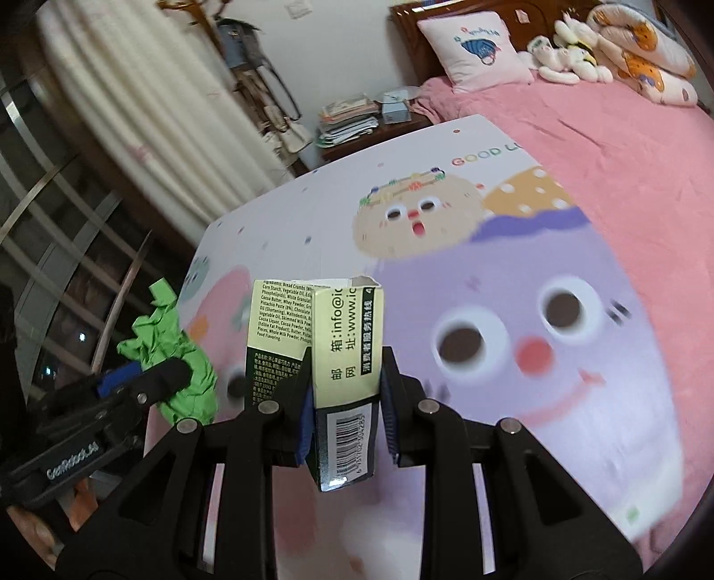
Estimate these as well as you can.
* **the spot at (386, 290) camera depth:** 30.5 cm
* **Euclidean the spot at (237, 329)–the spot at (406, 121):** 103.7 cm
* **viewer distance to the spot at (406, 121):** 99.2 cm
* **true distance the spot at (283, 144) to the spot at (204, 322):** 86.8 cm
* **farther from viewpoint the spot at (283, 144) vs the spot at (204, 322):** the spot at (283, 144)
* **range delta the spot at (293, 262) minus the spot at (535, 315):** 19.5 cm
* **range to the spot at (237, 329):** 37.8 cm
